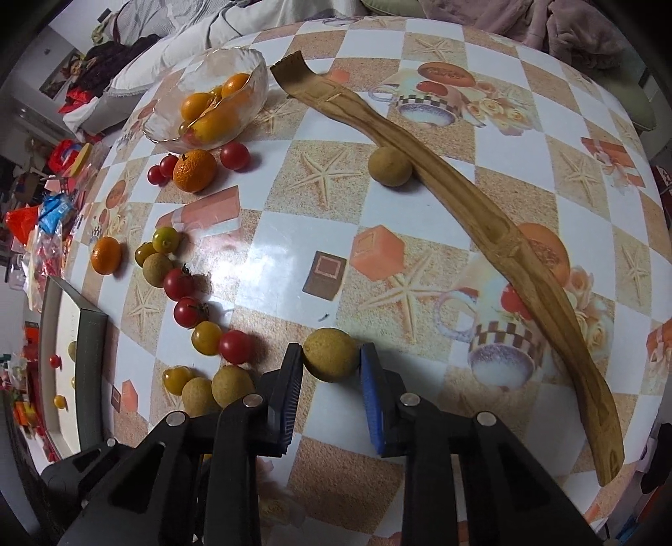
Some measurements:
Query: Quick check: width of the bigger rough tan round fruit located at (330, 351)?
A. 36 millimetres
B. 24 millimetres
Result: B.
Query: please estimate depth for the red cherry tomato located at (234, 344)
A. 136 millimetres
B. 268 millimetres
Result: A.
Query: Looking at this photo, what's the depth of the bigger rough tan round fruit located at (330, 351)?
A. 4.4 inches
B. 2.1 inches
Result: A.
